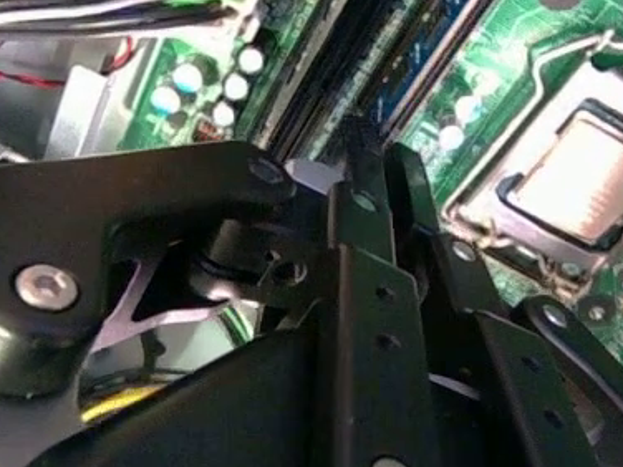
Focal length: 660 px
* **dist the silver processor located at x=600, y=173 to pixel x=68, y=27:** 135 mm
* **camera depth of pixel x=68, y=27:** 124 mm
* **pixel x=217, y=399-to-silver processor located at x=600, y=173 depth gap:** 99 mm
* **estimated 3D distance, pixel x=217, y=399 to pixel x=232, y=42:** 98 mm
